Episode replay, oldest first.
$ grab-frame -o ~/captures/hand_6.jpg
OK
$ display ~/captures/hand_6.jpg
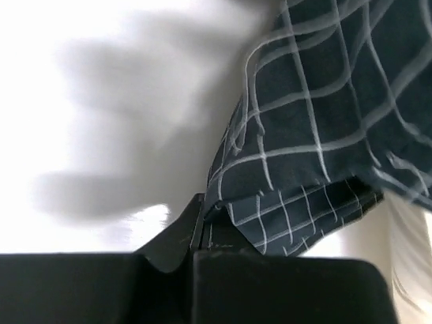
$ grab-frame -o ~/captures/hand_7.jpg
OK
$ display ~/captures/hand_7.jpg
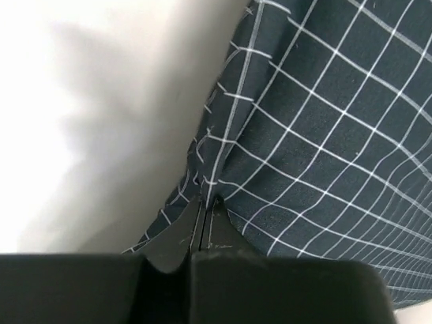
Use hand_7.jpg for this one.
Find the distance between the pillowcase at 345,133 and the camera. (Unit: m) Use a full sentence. Along the camera's viewing axis, the pillowcase at 345,133 is 0.197 metres out.
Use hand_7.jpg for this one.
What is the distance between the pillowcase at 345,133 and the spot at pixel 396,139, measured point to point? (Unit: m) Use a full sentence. The segment joining the pillowcase at 345,133 and the spot at pixel 396,139 has a length of 0.045 metres.
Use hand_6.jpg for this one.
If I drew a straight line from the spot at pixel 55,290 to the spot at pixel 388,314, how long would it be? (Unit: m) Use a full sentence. The real-world distance between the spot at pixel 55,290 and the spot at pixel 388,314 is approximately 0.034 metres.
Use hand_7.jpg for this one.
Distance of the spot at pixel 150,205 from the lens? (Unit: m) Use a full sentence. The depth at the spot at pixel 150,205 is 0.204 metres.
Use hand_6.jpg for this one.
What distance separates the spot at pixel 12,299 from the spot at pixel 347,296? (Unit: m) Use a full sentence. The direct distance between the spot at pixel 12,299 and the spot at pixel 347,296 works out to 0.034 metres.
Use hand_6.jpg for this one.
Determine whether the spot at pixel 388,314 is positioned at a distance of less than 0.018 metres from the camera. No.
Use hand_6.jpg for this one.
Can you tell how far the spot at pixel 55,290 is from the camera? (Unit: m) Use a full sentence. The distance from the camera to the spot at pixel 55,290 comes out to 0.032 metres.
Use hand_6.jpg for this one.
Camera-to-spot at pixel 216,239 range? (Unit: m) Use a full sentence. The camera sees the spot at pixel 216,239 at a depth of 0.091 metres.
